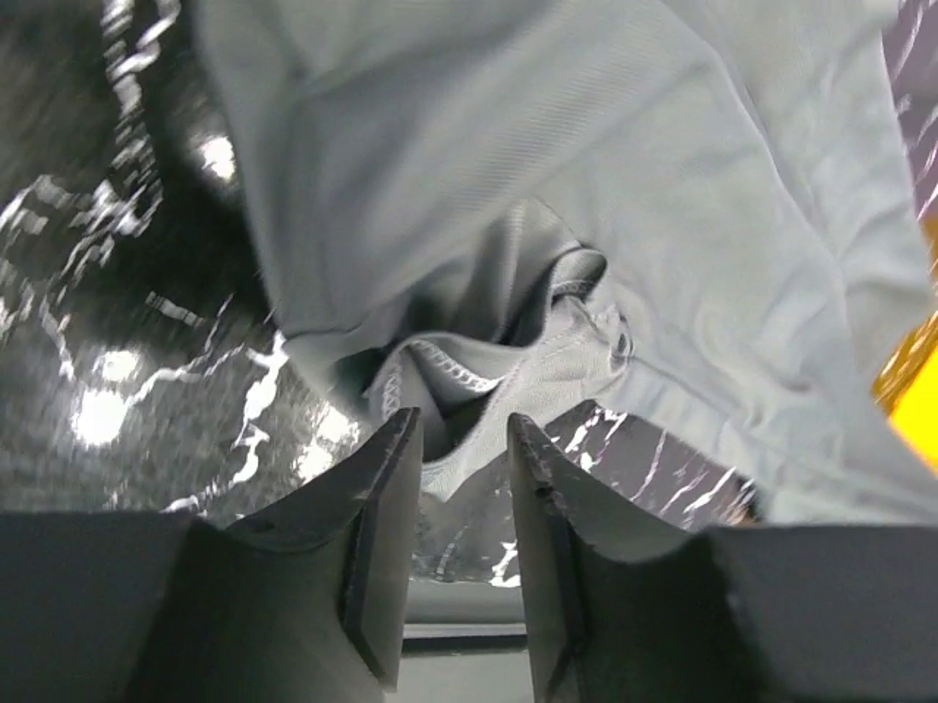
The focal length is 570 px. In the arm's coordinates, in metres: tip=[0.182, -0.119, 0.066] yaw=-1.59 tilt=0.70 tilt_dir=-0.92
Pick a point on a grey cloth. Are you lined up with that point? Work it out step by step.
Grey cloth: pixel (737, 245)
Where the gripper would land, going straight down: (406, 381)
Gap right in the picture ≈ 0.171 m
Gap up in the picture ≈ 0.017 m
Picture right, in the arm's axes = (cos(yaw), sin(yaw)) = (cos(-1.59), sin(-1.59)) = (-0.019, -1.000)
Picture up, in the arm's axes = (-sin(yaw), cos(yaw)) = (1.000, -0.019)
Move = gap right × picture right + gap up × picture up = 0.171 × (-0.019, -1.000) + 0.017 × (1.000, -0.019) = (0.014, -0.171) m
Goal = tip + move = (0.182, -0.119) + (0.014, -0.171) = (0.196, -0.290) m
Length of the move = √(0.014² + (-0.171)²) = 0.172 m
Lined up (within 0.02 m)? 0.172 ≥ 0.02, so no
